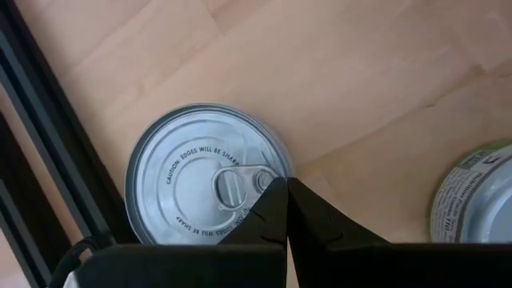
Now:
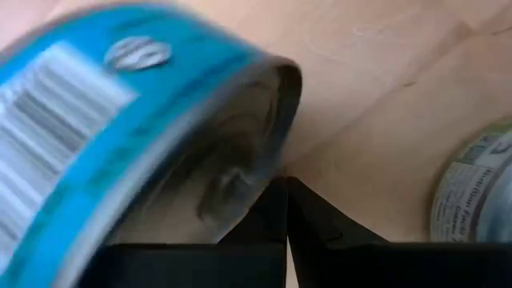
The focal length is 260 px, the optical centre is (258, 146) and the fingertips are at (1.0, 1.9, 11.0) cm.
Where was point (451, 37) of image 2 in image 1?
[470, 74]
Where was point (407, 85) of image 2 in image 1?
[428, 106]
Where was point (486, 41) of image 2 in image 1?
[494, 81]
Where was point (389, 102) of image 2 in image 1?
[412, 118]
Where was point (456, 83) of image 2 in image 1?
[466, 110]
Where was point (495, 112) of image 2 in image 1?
[492, 135]
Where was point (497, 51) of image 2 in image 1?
[500, 90]
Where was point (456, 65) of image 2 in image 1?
[468, 96]
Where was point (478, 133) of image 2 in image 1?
[477, 148]
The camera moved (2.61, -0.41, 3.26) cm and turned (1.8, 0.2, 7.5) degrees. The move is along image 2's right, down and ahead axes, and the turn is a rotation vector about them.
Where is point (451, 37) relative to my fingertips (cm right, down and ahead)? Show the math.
Match in image 1: (470, 74)
Lens distortion: small
With the camera's turn undone = (470, 74) rotated by (-1.8, -0.2, -7.5) degrees = (456, 56)
Disparity in y = 56 - 37 = 19 px
Pixels from centre = 56 - 146 = -90 px
Depth = (focal length * move down - pixels from centre * move ahead) / disparity = (260 * (-0.41) - (-90) * 3.26) / 19 = (-106.6 - (-293.4)) / 19 = 186.8 / 19 = 9.8 cm
Right of the camera: about 7.4 cm
Down from the camera: about -4.2 cm
Offset = (right, down, depth) - fingertips = (7.4, -4.2, 9.8) - (1.0, 1.9, 11.0) = (6.4, -6.1, -1.2) cm
If I closed now, would that point be between the fingertips? no
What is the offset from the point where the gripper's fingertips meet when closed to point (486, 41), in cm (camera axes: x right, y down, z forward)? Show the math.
Match in image 1: (494, 81)
Lens distortion: small
With the camera's turn undone = (494, 81) rotated by (-1.8, -0.2, -7.5) degrees = (480, 60)
Disparity in y = 60 - 41 = 19 px
Pixels from centre = 60 - 146 = -86 px
Depth = (focal length * move down - pixels from centre * move ahead) / disparity = (260 * (-0.41) - (-86) * 3.26) / 19 = (-106.6 - (-280.36)) / 19 = 173.76 / 19 = 9.1 cm
Right of the camera = (x - centre x) * depth / focal length = (486 - 258) * 9.1 / 260 = 8.0 cm
Down from the camera = (y - centre y) * depth / focal length = (41 - 146) * 9.1 / 260 = -3.7 cm
Offset = (right, down, depth) - fingertips = (8.0, -3.7, 9.1) - (1.0, 1.9, 11.0) = (7.0, -5.6, -1.9) cm
If I closed now, would that point be between the fingertips? no
